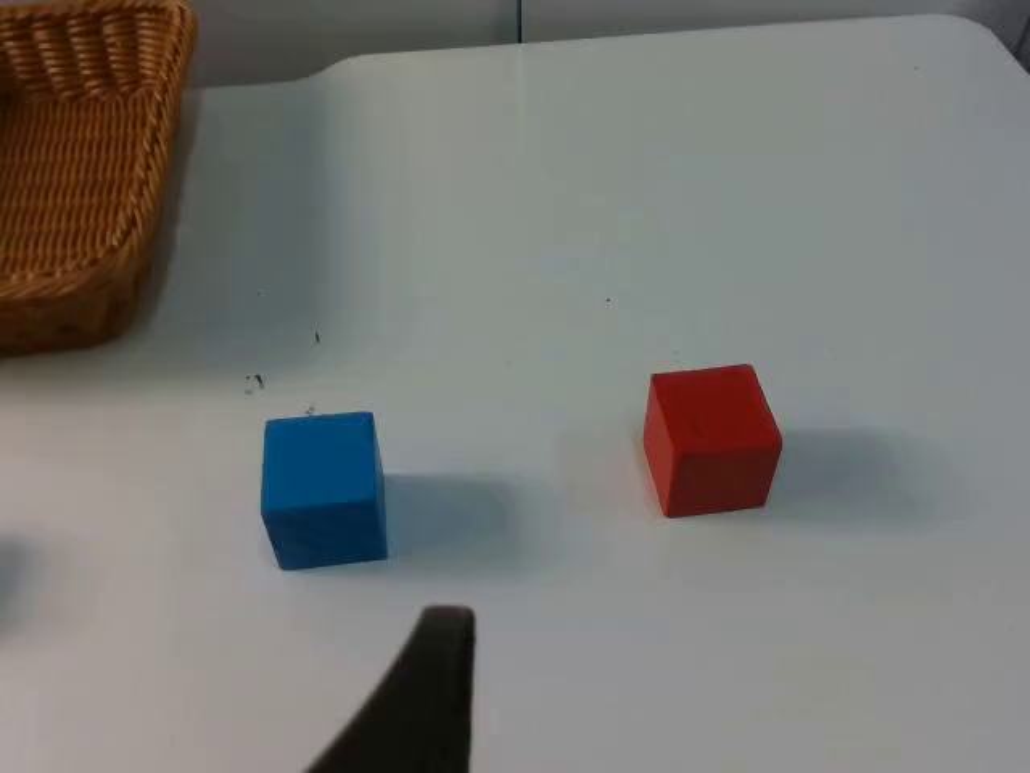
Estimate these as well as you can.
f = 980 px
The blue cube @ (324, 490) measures 2 in across.
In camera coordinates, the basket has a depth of 26 in.
